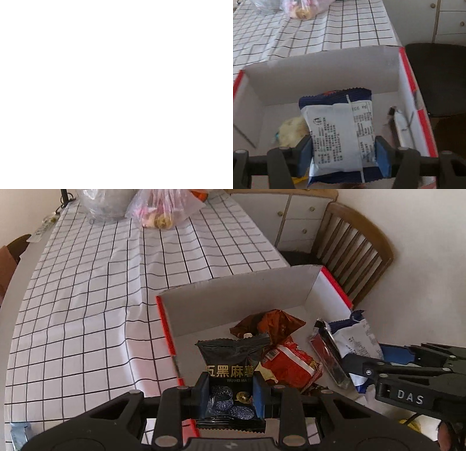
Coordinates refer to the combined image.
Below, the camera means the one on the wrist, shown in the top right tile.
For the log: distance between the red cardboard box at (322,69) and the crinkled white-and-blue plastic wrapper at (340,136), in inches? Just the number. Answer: 8.0
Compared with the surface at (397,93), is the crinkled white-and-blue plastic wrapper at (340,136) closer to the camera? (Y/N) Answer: Y
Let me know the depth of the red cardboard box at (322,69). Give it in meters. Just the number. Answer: 0.327
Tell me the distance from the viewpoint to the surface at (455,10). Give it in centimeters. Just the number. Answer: 79.2
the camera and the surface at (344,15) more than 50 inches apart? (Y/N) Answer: N
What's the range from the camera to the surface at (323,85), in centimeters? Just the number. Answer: 35.3
